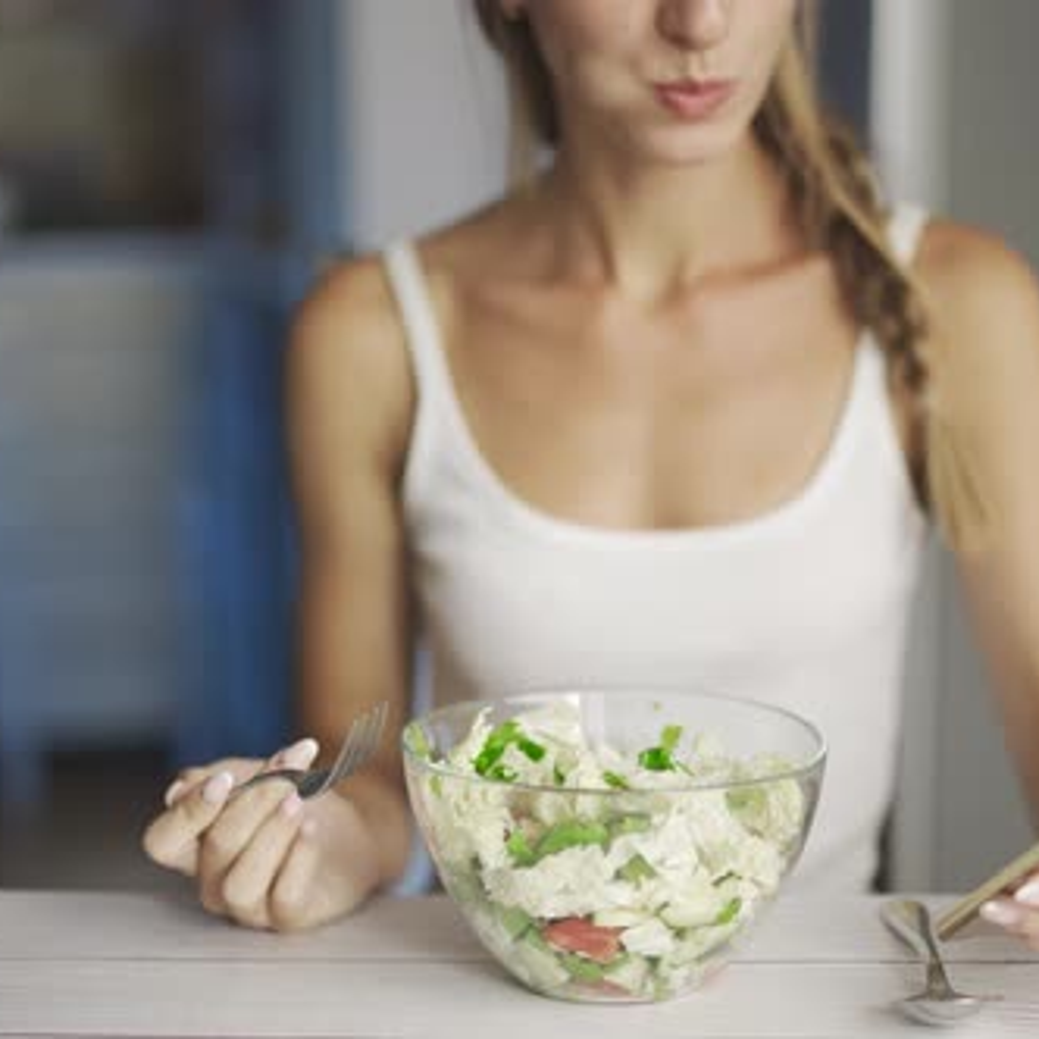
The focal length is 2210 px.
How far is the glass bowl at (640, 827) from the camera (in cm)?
101.0
